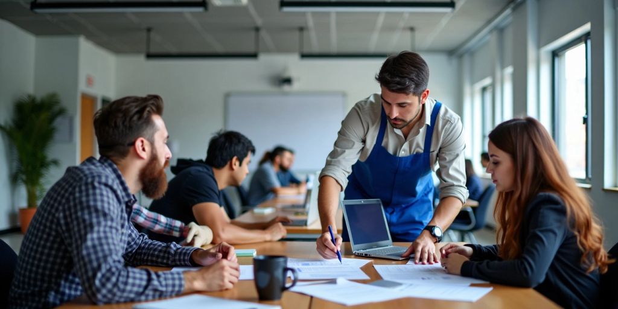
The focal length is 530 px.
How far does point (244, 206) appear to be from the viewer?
626 cm

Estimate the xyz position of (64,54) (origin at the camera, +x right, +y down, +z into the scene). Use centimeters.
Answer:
(-367, -150, 798)

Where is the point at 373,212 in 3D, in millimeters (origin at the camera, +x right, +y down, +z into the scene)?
(250, 222, 2051)

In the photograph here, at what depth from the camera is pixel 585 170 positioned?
5.23m

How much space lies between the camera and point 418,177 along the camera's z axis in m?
2.21

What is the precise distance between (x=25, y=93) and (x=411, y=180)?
23.7ft

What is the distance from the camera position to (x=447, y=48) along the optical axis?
892cm

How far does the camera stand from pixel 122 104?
141cm

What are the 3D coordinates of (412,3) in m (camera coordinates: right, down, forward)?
(1.06, -1.54, 5.43)

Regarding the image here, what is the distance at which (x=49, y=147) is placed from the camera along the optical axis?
7953 mm

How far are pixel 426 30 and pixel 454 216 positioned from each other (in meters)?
5.98

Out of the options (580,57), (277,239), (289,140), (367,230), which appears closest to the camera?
(367,230)

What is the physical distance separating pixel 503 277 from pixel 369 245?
2.02 feet

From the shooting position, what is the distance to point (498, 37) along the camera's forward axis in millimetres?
7266

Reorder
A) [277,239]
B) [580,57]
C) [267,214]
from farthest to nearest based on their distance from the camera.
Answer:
1. [580,57]
2. [267,214]
3. [277,239]

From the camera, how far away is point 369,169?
2273 mm

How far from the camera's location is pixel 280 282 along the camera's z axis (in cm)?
123

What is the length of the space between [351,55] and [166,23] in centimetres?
254

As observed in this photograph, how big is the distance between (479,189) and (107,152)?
472 centimetres

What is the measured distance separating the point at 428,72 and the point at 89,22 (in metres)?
6.34

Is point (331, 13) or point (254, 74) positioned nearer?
point (331, 13)

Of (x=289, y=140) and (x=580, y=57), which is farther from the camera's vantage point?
(x=289, y=140)

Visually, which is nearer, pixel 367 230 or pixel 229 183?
pixel 367 230
